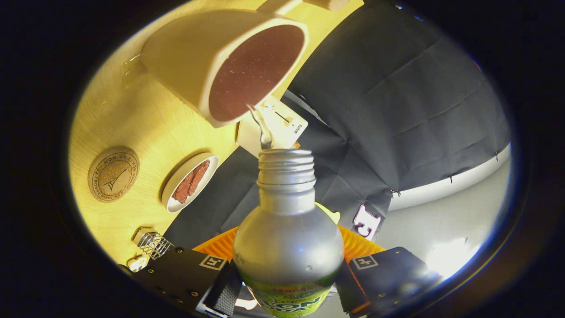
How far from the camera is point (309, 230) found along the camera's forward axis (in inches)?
2.64

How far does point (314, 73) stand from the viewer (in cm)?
76.1

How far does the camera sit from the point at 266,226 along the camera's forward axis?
0.230 ft

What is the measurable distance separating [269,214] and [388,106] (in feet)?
3.156

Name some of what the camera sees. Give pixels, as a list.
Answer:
- pale wooden table (128, 116)
- thin clear stream (263, 128)

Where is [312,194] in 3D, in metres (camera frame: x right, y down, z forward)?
(0.016, 0.022, 0.080)

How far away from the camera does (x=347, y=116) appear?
904mm

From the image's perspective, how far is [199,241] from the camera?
0.488 metres

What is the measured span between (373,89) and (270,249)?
927 millimetres

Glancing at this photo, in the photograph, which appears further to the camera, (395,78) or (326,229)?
(395,78)

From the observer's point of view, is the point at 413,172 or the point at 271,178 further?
the point at 413,172

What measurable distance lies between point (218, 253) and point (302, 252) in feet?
0.189

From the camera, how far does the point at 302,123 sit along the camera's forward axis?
0.411m

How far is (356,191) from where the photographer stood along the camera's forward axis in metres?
0.965

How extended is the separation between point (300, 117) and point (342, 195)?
701 mm

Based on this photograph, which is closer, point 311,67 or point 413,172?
point 311,67

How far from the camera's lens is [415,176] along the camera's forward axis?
3.152 feet

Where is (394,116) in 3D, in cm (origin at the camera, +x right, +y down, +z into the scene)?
(67.9, -31.1, 71.5)
